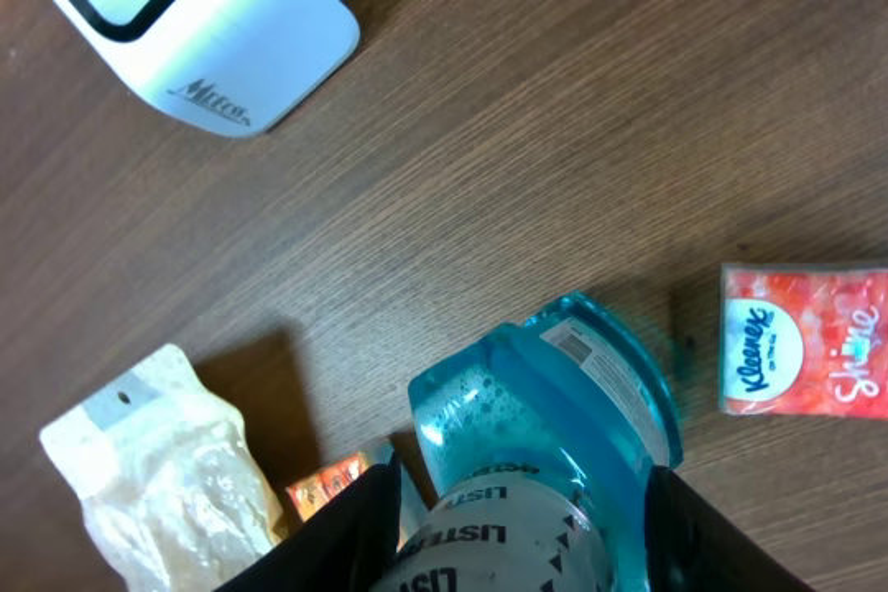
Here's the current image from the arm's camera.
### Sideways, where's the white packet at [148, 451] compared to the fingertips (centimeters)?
Roughly 19.9cm to the left.

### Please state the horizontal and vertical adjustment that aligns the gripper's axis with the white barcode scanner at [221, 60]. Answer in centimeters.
You'd move 12.4cm to the left and 6.9cm up.

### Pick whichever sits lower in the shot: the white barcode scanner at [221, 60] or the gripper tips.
The gripper tips are lower in the shot.

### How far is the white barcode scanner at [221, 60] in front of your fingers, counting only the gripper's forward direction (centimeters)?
It's 16.4cm.

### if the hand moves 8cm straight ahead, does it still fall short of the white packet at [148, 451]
Yes.

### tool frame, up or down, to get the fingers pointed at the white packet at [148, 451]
It's down.

